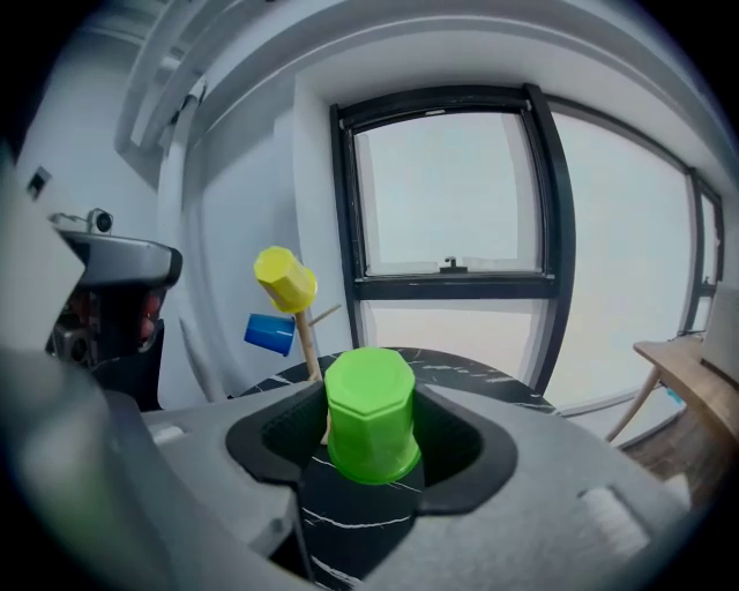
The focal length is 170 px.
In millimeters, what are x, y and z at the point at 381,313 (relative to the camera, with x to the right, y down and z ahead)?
(50, 87, 853)

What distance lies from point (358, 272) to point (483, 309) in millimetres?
580

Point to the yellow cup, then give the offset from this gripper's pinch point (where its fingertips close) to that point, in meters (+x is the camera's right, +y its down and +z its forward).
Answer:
(285, 277), offset (-0.085, -0.073, 0.069)

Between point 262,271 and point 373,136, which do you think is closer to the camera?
point 262,271

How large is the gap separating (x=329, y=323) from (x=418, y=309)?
1.326 feet

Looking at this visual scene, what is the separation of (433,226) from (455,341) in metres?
0.536

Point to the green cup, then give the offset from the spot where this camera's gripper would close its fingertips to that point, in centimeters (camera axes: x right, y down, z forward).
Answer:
[372,413], offset (0.7, 0.9, -2.5)

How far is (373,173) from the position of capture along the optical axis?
0.713 meters

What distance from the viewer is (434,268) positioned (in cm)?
75.0

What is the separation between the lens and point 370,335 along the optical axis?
0.909m

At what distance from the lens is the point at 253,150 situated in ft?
1.606

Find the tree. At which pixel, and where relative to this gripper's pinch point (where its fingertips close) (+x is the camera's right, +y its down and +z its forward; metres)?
[307,346], offset (-0.107, 0.038, 0.187)

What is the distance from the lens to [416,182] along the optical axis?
2.203 ft

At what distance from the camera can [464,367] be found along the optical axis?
0.445 meters

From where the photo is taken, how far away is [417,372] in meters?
0.459

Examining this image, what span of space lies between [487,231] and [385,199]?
47.3 centimetres

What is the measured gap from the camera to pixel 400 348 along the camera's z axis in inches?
23.64

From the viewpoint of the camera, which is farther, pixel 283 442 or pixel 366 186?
pixel 366 186

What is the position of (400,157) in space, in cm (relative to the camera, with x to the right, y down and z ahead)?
(12.8, -62.1, 65.6)

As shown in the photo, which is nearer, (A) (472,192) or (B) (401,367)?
(B) (401,367)
